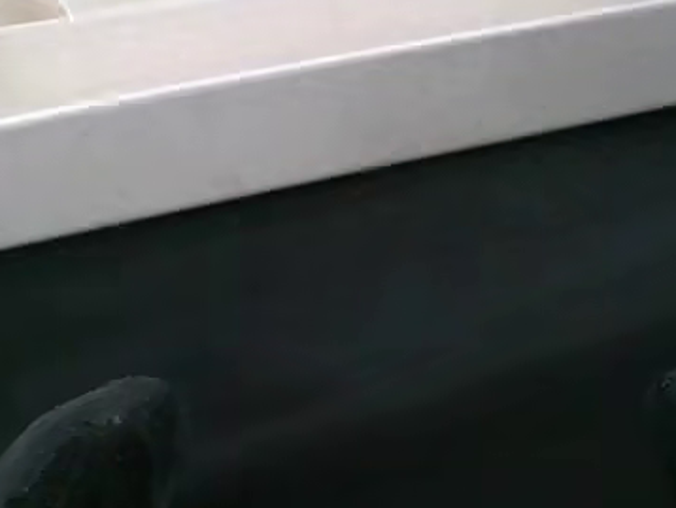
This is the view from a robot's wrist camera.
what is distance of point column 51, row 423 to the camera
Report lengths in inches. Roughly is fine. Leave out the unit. 3
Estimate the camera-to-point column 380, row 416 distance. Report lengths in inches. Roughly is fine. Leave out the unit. 7
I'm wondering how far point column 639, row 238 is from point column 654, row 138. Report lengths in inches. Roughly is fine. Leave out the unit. 2
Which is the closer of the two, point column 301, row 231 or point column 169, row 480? point column 169, row 480
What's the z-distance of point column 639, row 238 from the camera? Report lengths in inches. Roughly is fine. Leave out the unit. 8
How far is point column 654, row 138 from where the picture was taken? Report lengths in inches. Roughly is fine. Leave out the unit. 9
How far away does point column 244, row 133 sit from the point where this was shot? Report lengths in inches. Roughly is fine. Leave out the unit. 8
